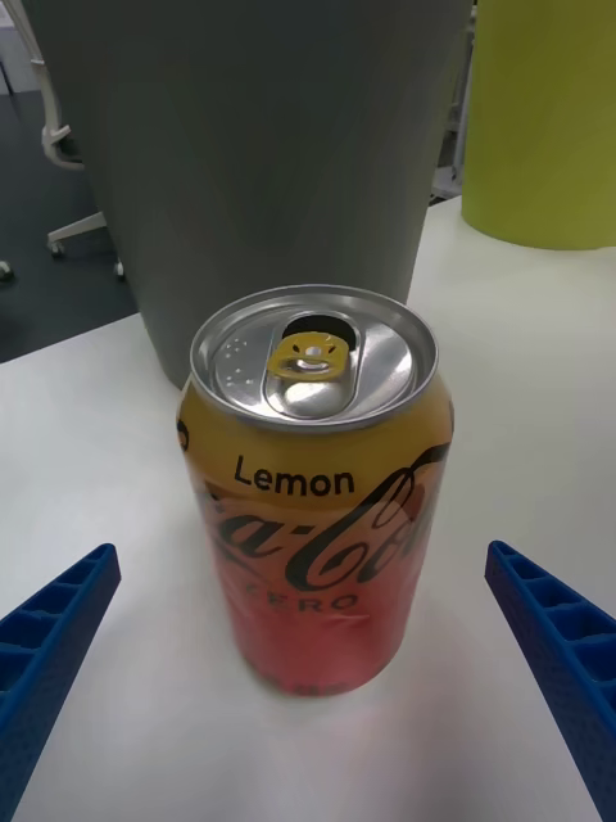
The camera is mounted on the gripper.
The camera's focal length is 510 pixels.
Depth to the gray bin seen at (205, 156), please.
around 18.3 cm
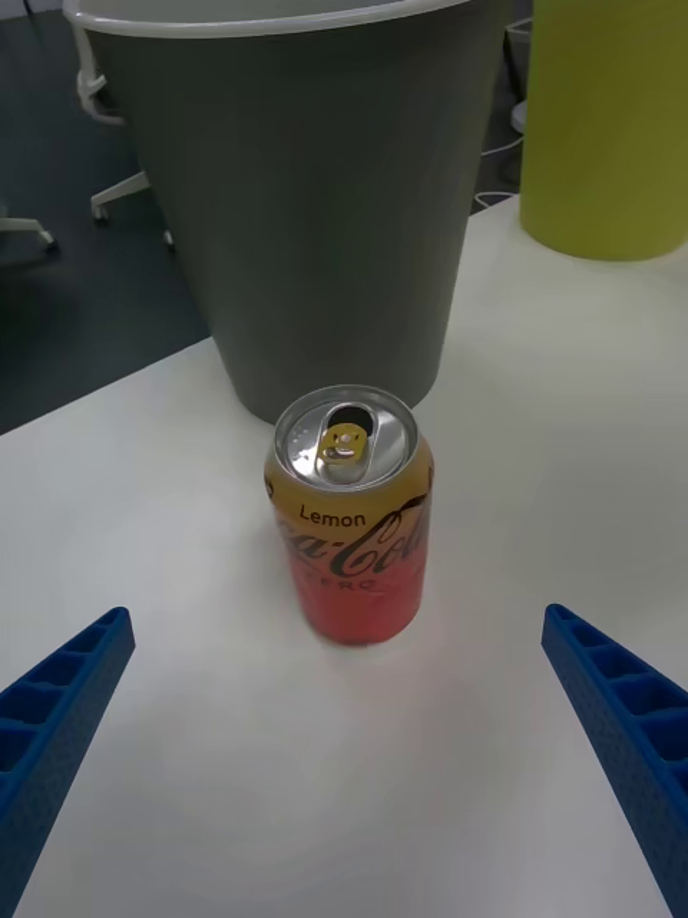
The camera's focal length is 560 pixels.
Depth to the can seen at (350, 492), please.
around 19.1 cm
